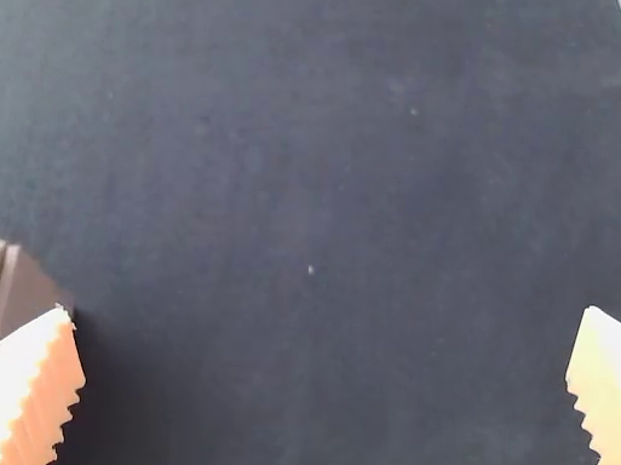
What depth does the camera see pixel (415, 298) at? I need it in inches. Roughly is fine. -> roughly 14 in
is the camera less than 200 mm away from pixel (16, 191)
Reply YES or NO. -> NO
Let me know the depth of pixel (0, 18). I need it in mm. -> roughly 460 mm
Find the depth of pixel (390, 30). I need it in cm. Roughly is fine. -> roughly 45 cm
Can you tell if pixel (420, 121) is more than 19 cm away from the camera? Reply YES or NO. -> YES
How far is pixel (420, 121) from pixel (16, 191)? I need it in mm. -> roughly 265 mm
